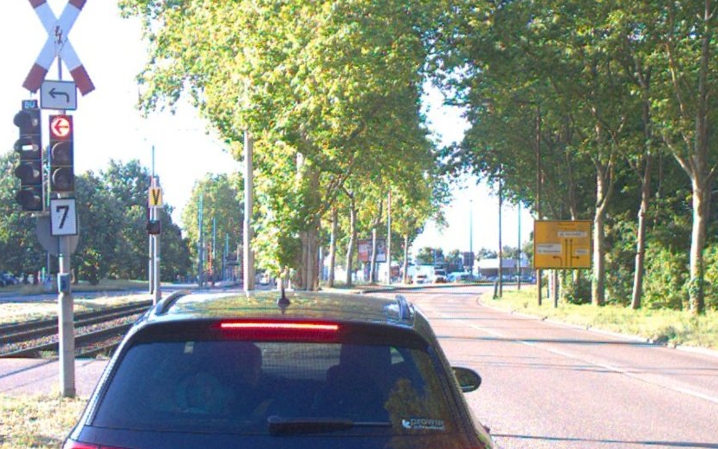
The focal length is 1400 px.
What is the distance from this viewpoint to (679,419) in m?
16.1

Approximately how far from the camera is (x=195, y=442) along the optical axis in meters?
4.72

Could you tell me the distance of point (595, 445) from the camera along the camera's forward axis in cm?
1332

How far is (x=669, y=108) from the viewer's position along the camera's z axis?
50.4m

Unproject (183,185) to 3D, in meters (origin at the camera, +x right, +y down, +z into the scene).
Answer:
(-3.50, -0.74, 27.91)

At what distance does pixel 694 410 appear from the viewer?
57.7 feet

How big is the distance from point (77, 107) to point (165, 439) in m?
13.3

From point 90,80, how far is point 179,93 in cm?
4707

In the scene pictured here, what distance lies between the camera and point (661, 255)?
242 ft

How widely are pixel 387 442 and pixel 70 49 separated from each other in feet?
37.5

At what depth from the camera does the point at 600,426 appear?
50.1 feet

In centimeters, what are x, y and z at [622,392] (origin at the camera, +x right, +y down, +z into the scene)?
(386, 234, 2045)

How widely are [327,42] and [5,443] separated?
76.5 ft

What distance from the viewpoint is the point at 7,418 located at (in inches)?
533

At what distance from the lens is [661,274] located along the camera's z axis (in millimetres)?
74976

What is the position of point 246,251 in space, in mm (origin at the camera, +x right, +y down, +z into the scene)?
(-3439, 785, 42667)

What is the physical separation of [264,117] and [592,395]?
24.2 meters
